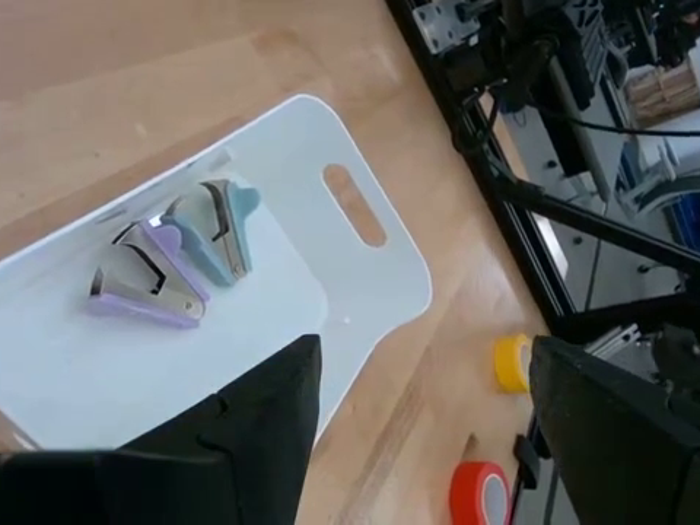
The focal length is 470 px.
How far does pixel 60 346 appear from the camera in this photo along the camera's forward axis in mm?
208

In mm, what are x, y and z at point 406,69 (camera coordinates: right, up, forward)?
(61, 207, 503)

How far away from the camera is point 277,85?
0.35m

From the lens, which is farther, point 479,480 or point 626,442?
point 479,480

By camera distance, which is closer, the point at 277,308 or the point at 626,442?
the point at 626,442

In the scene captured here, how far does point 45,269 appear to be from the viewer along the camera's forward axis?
0.21m

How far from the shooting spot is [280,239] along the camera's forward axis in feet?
1.02

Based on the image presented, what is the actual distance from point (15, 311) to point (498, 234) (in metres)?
0.50

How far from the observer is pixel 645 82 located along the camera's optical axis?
4.18m

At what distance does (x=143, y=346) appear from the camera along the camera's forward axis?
23.1 cm

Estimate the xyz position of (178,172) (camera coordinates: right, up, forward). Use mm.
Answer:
(-65, 34, 185)

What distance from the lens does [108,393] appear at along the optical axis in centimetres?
21.6

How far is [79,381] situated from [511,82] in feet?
1.58

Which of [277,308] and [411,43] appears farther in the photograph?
[411,43]

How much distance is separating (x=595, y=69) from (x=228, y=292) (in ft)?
2.71

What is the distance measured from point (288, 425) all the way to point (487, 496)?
0.36m

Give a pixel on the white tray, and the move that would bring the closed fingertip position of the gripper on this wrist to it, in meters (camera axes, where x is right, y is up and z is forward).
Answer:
[375, 277], offset (0.000, 0.011, 0.191)

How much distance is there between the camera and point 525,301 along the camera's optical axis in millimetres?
593
